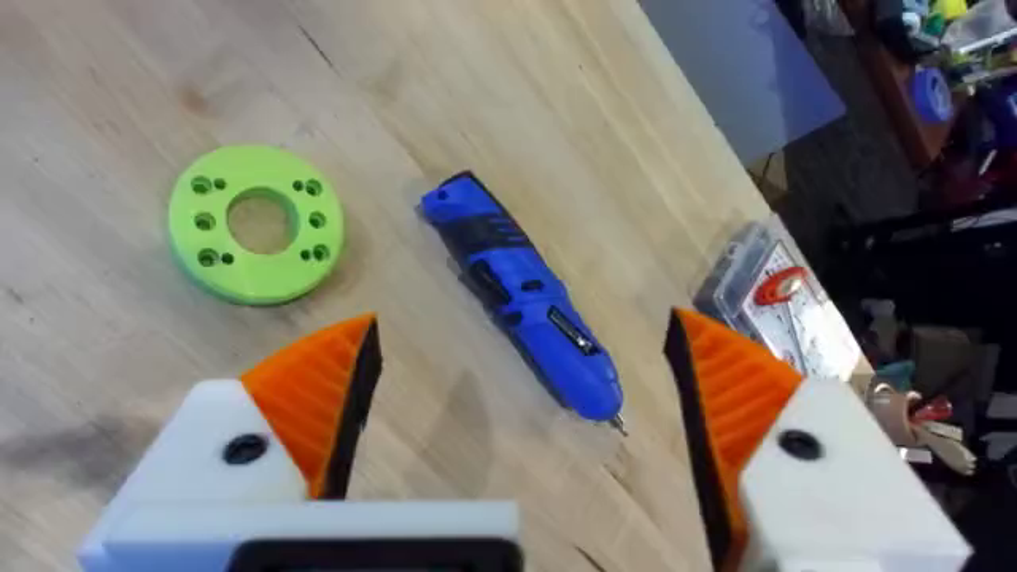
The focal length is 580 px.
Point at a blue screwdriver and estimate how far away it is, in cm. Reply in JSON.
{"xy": [510, 278], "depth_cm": 38.1}
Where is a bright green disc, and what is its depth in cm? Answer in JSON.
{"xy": [245, 172], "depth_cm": 31.3}
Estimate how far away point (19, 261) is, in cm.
26.8
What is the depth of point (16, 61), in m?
0.280
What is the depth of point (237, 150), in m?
0.314
